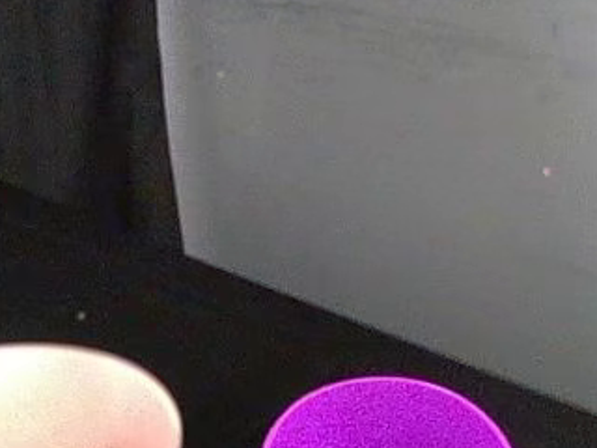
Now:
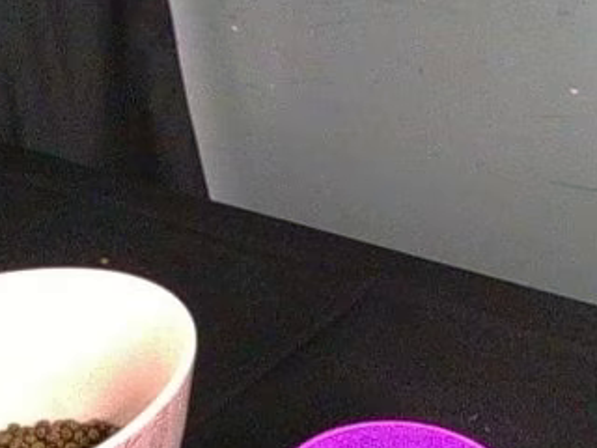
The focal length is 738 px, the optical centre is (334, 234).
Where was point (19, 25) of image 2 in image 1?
[7, 55]
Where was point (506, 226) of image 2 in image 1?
[472, 294]
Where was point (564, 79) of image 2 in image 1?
[537, 160]
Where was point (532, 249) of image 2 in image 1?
[495, 318]
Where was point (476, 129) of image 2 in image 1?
[450, 198]
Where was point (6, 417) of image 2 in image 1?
out of view
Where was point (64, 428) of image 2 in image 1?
out of view
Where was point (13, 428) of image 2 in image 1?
out of view
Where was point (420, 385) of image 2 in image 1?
out of view
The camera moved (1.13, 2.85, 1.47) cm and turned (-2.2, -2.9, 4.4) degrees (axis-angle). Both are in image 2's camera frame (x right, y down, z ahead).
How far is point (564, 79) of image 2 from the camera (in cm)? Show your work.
In image 1: (537, 160)
Lens distortion: small
Without the rotation = (537, 160) rotated by (2.2, 2.9, -4.4) degrees = (571, 113)
Disparity in y = 113 - 79 = 34 px
Pixels from centre = 113 - 234 = -121 px
Depth = (focal length * move down - pixels from centre * move ahead) / disparity = (738 * 2.85 - (-121) * 1.47) / 34 = (2103.3 - (-177.87)) / 34 = 2281.17 / 34 = 67.1 cm
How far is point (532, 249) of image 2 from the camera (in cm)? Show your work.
In image 1: (495, 318)
Lens distortion: small
Without the rotation = (495, 318) rotated by (2.2, 2.9, -4.4) degrees = (539, 276)
Disparity in y = 276 - 249 = 27 px
Pixels from centre = 276 - 234 = 42 px
Depth = (focal length * move down - pixels from centre * move ahead) / disparity = (738 * 2.85 - 42 * 1.47) / 27 = (2103.3 - 61.74) / 27 = 2041.56 / 27 = 75.6 cm
